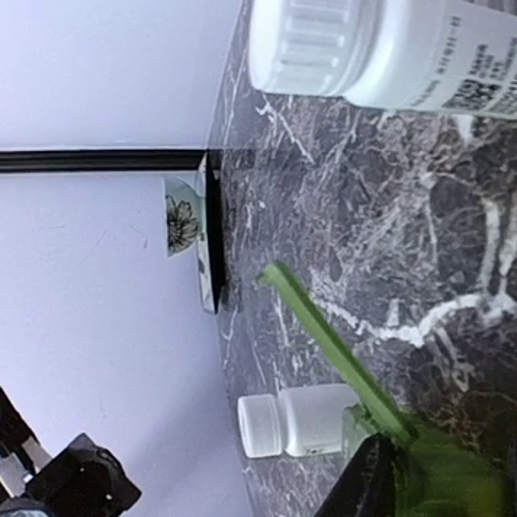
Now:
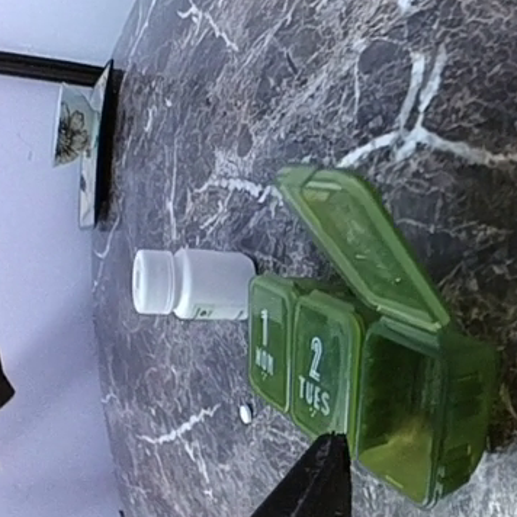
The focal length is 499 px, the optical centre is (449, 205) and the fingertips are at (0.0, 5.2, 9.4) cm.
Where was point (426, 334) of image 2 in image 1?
out of view
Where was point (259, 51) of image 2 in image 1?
[332, 168]
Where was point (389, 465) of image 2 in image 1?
out of view
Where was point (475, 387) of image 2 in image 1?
out of view
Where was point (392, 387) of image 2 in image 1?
out of view
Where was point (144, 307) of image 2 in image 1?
[253, 452]
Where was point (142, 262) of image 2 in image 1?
[244, 412]
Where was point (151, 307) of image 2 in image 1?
[260, 451]
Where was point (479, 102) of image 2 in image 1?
out of view
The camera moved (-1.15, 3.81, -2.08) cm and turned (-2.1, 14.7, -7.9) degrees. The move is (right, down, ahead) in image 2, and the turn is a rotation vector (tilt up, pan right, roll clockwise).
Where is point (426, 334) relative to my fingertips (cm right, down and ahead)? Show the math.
In image 1: out of view, so can't triangulate
Depth by eye: about 10.0 cm
Right of the camera = (x - centre x) * depth / focal length = (426 - 449) * 10.0 / 499 = -0.5 cm
Down from the camera = (y - centre y) * depth / focal length = (334 - 205) * 10.0 / 499 = 2.6 cm
From the fingertips = (right, down, depth) - fingertips = (-0.5, 2.6, 10.0) - (0.0, 5.2, 9.4) = (-0.5, -2.6, 0.6) cm
Between the fingers? no
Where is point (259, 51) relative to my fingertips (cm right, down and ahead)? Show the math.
In image 1: (332, 168)
Lens distortion: too large to triangulate
Depth by eye: about 21.7 cm
Right of the camera: about -9.0 cm
Down from the camera: about -7.3 cm
From the fingertips = (right, down, depth) - fingertips = (-9.0, -7.3, 21.7) - (0.0, 5.2, 9.4) = (-9.0, -12.5, 12.3) cm
Between the fingers? no
